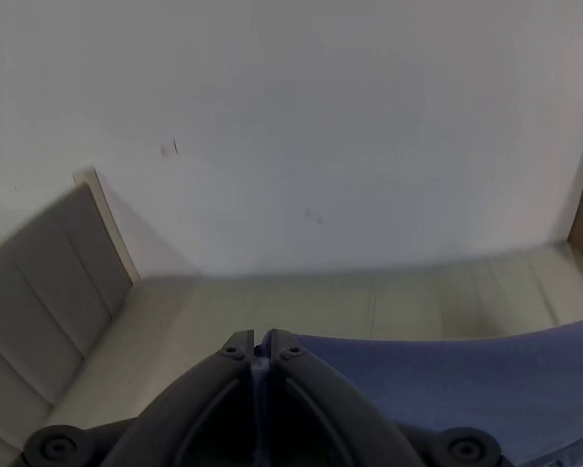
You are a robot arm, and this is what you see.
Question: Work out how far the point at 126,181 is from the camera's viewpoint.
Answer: 69.4cm

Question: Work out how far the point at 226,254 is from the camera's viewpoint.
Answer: 80.3cm

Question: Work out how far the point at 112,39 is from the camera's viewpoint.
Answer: 48.9cm

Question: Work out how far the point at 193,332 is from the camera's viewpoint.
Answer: 63.6cm

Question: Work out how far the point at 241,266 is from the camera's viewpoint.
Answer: 81.7cm

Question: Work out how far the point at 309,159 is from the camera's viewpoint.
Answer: 64.9cm

